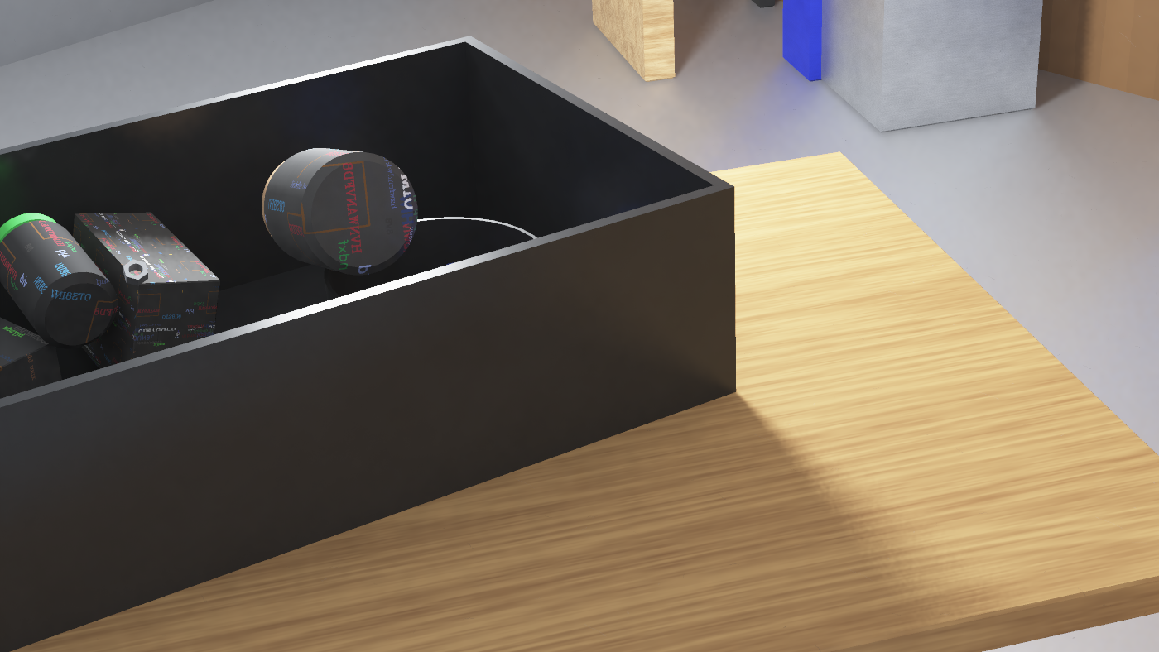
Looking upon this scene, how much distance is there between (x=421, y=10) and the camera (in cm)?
421.9

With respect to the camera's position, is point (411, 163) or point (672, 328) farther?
point (411, 163)

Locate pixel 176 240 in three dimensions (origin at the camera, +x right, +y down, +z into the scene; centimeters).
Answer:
(-31.6, -6.7, 151.0)

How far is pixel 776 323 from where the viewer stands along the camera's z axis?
155.1 centimetres

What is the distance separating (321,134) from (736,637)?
2.123 feet

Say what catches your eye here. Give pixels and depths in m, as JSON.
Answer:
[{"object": "nut", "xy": [135, 266], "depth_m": 1.414}]

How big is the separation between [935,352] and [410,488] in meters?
0.438

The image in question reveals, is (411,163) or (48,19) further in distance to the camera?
(48,19)

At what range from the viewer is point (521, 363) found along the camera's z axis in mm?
1338

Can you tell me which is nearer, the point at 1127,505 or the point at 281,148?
the point at 1127,505

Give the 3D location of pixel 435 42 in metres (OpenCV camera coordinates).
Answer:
(-0.301, -0.593, 4.032)

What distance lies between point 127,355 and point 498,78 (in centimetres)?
40.5

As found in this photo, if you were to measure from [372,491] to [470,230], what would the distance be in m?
0.287

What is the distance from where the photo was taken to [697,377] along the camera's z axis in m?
1.431

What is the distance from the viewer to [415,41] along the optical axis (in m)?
4.042

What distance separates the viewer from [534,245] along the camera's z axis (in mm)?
1307

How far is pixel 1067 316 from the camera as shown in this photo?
285.6 cm

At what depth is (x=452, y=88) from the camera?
1.682 m
